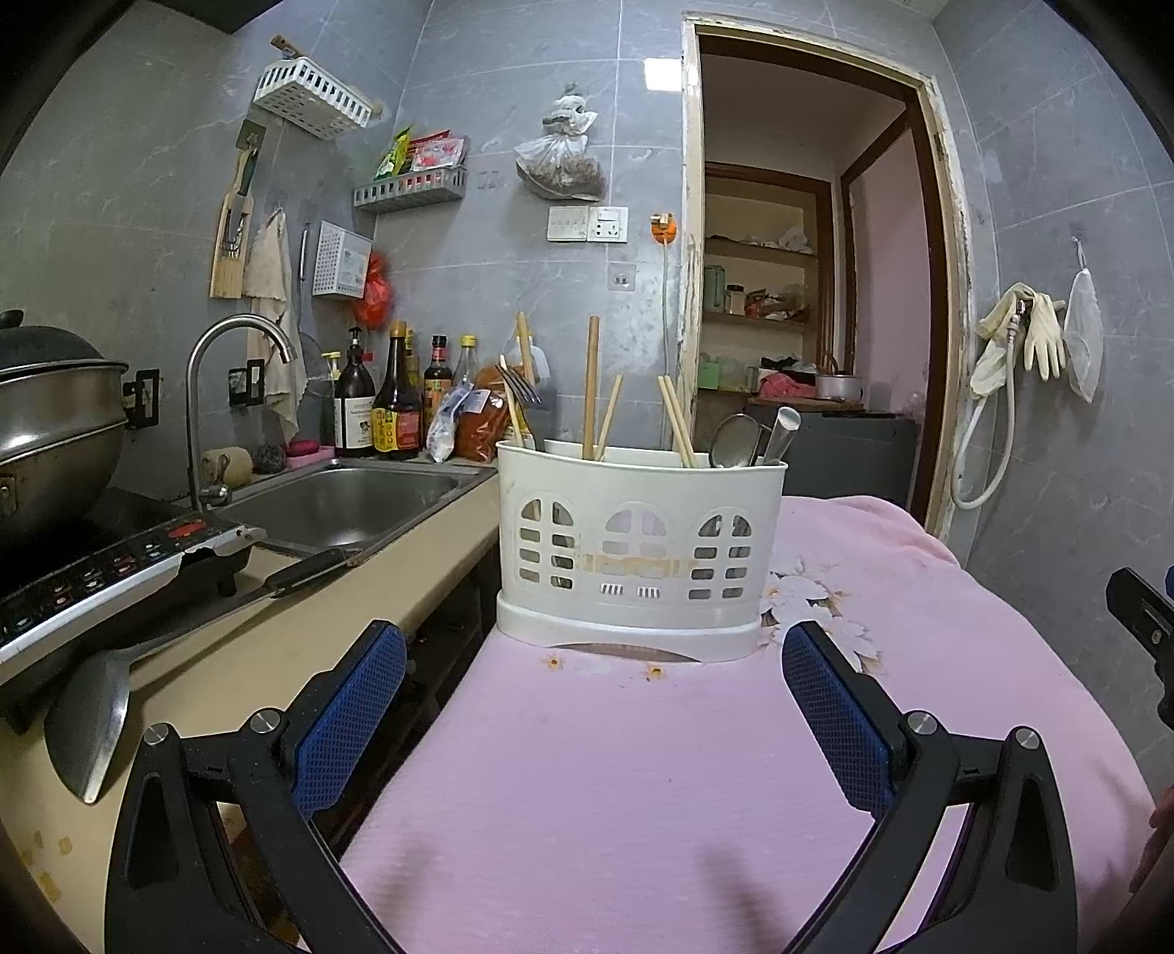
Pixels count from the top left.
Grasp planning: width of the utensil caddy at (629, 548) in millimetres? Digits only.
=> 175
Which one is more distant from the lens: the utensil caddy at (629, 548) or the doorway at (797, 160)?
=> doorway
